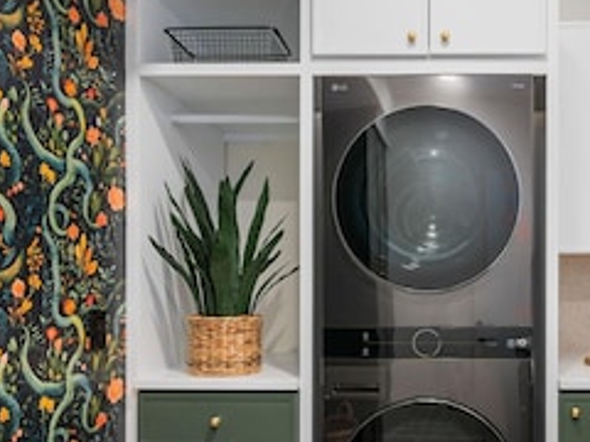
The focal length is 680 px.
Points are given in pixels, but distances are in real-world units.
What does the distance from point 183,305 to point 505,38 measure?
4.82ft

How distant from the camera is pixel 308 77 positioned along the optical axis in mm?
2227

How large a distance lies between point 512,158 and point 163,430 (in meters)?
1.40

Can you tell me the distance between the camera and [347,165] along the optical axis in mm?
2154

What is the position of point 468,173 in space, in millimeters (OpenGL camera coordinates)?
(552, 149, -2073)

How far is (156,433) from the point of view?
227 centimetres

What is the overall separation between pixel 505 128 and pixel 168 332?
136 cm

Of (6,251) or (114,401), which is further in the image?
(114,401)

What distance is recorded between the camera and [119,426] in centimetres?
225

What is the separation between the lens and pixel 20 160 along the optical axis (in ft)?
6.05

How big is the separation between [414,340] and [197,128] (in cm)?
123

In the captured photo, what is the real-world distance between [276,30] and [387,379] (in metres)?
1.24

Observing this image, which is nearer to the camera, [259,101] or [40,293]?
[40,293]

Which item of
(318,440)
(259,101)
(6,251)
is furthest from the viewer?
(259,101)

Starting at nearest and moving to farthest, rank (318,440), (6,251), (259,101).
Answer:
(6,251) → (318,440) → (259,101)

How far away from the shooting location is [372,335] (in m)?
2.10

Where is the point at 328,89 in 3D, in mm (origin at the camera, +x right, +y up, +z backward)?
(125, 410, -2192)

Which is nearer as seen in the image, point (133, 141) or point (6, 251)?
point (6, 251)

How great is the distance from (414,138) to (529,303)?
2.06 feet

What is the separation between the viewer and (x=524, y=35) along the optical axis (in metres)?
2.08

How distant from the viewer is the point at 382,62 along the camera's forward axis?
219 cm

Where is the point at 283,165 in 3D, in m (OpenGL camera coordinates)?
(-0.02, 0.22, -2.83)

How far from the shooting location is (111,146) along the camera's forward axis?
227 centimetres
